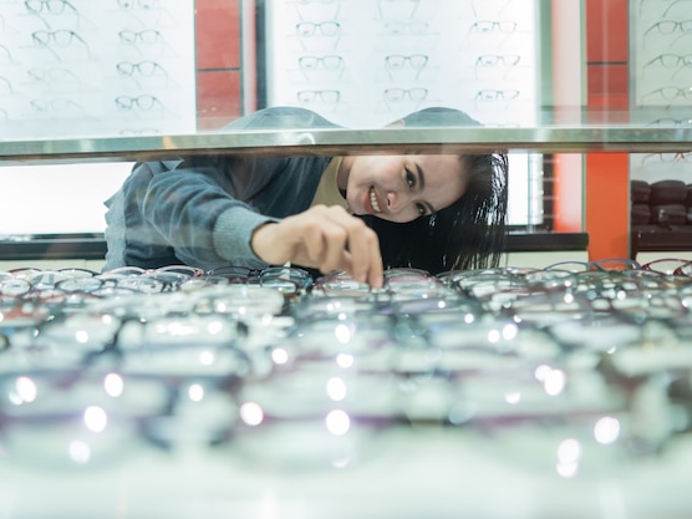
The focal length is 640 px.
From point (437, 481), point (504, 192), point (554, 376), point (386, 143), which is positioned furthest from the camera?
point (504, 192)

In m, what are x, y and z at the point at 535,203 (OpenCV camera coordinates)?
(0.35, -0.10, 1.17)

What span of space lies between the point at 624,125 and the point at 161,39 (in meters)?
0.82

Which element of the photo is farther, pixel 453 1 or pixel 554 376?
pixel 453 1

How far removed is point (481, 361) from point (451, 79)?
80 cm

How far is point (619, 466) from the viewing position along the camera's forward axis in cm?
37

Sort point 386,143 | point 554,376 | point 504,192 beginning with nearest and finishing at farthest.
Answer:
1. point 554,376
2. point 386,143
3. point 504,192

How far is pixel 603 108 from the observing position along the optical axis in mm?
1076

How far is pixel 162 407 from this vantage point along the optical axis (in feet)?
1.38

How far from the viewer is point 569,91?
3.56 feet

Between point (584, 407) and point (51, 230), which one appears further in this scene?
point (51, 230)

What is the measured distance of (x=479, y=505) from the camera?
1.13 ft

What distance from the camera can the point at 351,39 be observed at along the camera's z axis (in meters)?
1.21

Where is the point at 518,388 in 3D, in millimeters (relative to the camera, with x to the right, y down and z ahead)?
(121, 91, 446)

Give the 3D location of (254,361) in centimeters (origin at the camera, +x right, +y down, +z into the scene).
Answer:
(-7, 8, 50)

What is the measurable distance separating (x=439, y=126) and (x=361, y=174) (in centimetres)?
16

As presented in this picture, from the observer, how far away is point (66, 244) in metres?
1.11

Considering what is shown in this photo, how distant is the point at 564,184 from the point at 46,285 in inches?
34.1

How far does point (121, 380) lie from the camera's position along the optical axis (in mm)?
461

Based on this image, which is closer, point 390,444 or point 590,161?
point 390,444

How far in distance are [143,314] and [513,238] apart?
0.73 metres

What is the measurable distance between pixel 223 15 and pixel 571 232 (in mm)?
742

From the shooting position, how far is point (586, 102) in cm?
107
